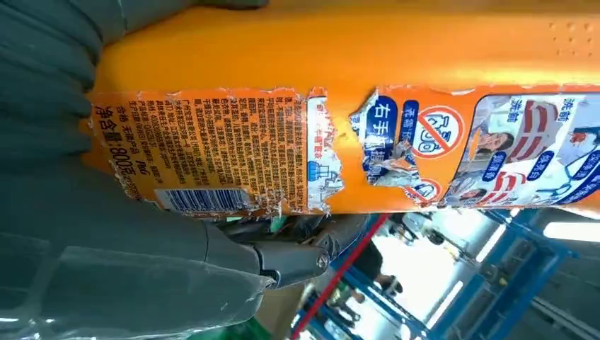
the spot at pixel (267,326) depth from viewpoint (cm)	97.3
